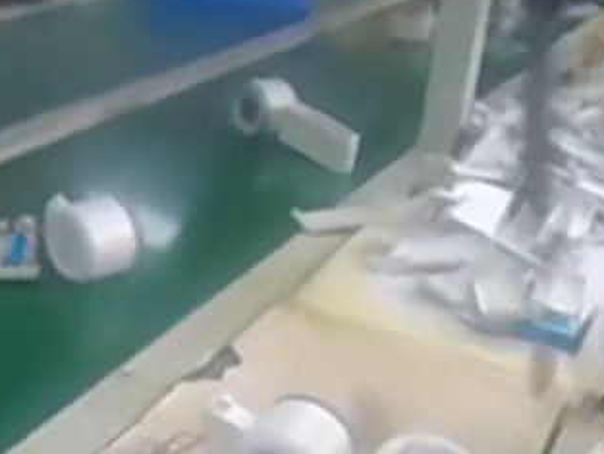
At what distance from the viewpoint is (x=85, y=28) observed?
1.774 m

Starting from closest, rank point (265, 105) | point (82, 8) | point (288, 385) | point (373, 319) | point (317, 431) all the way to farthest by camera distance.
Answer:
point (317, 431) < point (288, 385) < point (373, 319) < point (265, 105) < point (82, 8)

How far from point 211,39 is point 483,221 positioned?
0.865 m

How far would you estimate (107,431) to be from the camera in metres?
0.706

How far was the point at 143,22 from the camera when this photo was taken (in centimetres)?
174.0

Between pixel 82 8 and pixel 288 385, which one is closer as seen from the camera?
pixel 288 385

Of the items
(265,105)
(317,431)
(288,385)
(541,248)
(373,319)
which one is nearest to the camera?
(317,431)

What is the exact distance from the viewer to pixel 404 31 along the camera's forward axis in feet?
6.666

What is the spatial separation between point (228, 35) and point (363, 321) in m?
0.970

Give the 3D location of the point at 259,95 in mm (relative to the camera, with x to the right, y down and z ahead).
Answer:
(-43, -132, 1184)

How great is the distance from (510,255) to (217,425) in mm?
410

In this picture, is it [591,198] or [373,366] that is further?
[591,198]

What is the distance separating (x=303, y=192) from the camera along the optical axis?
121.9 centimetres

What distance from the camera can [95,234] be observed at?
0.823 metres

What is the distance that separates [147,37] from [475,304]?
3.338 ft

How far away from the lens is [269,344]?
2.572 ft

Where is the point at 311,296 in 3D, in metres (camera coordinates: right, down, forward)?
(0.007, 0.051, 0.850)

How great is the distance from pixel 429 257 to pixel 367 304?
9.3cm

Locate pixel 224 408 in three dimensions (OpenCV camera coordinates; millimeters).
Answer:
(-41, 97, 617)

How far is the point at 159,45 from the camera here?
1755 mm

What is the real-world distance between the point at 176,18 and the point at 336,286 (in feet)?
3.103

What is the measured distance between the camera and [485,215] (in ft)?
3.231

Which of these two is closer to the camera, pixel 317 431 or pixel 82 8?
pixel 317 431
